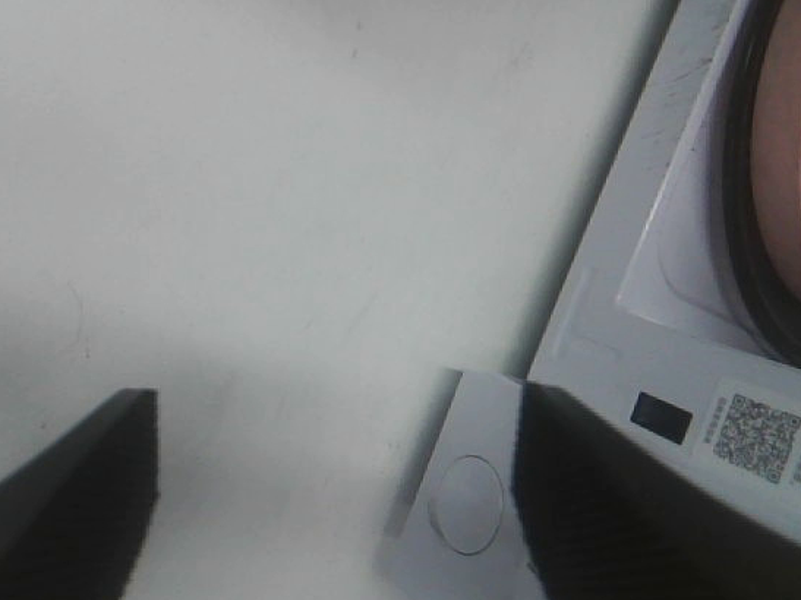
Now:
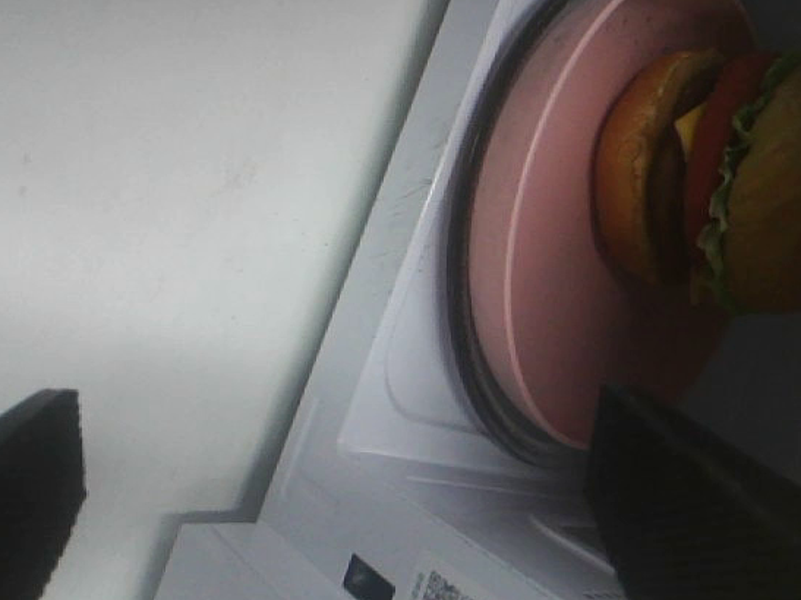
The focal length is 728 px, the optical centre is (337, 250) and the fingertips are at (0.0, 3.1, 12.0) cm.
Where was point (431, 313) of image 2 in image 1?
[701, 196]
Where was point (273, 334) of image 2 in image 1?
[538, 215]
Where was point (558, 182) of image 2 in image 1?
out of view
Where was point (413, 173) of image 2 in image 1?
[689, 56]
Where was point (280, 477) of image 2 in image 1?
[553, 337]
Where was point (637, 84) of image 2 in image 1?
out of view
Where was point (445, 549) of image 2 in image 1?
[749, 373]
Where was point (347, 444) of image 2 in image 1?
[624, 304]
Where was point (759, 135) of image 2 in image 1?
out of view
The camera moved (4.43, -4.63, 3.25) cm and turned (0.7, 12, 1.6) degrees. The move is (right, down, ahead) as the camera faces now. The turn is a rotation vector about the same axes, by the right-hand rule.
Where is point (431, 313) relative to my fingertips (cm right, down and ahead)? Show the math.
Match in image 1: (701, 196)
Lens distortion: small
Corrected for the turn = (701, 196) rotated by (-0.7, -12, -1.6) degrees = (525, 201)
Shift in y = 201 - 313 = -112 px
Pixels from centre = 201 - 250 = -49 px
Depth = (focal length * move down - pixels from centre * move ahead) / shift = (728 * (-4.63) - (-49) * 3.25) / (-112) = (-3370.64 - (-159.25)) / (-112) = -3211.39 / (-112) = 28.7 cm
Right of the camera = (x - centre x) * depth / focal length = (431 - 337) * 28.7 / 728 = 3.7 cm
Down from the camera = (y - centre y) * depth / focal length = (313 - 250) * 28.7 / 728 = 2.5 cm
Offset = (right, down, depth) - fingertips = (3.7, 2.5, 28.7) - (0.0, 3.1, 12.0) = (3.7, -0.6, 16.7) cm
Would closing now pinch that exact spot? no
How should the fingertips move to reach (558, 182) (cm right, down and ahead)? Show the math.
Match in image 1: out of view, so can't triangulate
Depth by eye ≈ 31.3 cm
Right of the camera = (x - centre x) * depth / focal length = (558 - 337) * 31.3 / 728 = 9.5 cm
Down from the camera = (y - centre y) * depth / focal length = (182 - 250) * 31.3 / 728 = -2.9 cm
Offset = (right, down, depth) - fingertips = (9.5, -2.9, 31.3) - (0.0, 3.1, 12.0) = (9.5, -6.0, 19.3) cm
Would closing now pinch that exact spot? no
